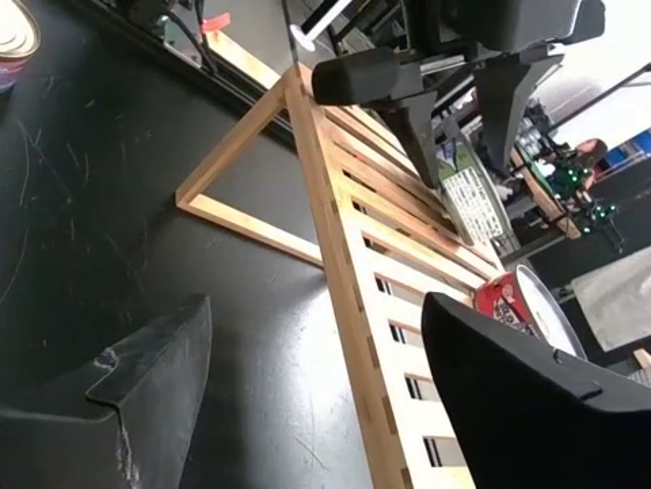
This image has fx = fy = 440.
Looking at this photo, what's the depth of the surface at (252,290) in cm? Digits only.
42.0
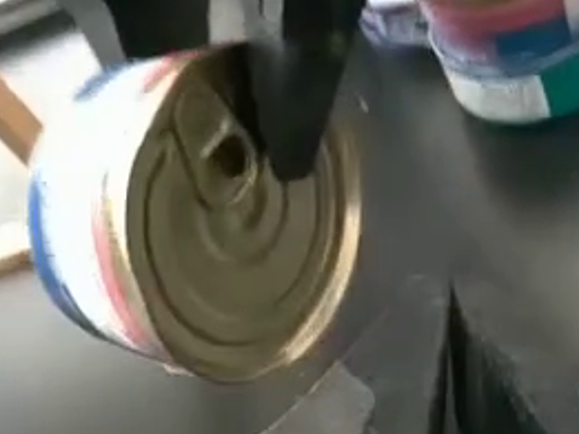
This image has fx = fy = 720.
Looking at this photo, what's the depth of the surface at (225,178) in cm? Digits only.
17.4
